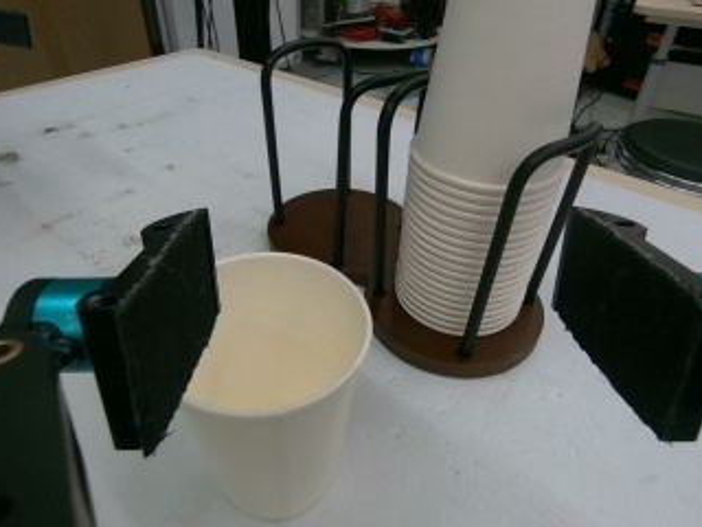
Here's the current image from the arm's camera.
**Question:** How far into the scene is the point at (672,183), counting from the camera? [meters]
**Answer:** 0.96 meters

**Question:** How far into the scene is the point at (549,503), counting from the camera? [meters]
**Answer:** 0.21 meters

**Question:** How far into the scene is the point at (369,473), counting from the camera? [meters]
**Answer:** 0.21 meters

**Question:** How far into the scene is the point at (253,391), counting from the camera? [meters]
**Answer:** 0.21 meters

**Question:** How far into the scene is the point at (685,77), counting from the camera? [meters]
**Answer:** 1.53 meters

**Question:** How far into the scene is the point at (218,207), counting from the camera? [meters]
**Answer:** 0.39 meters

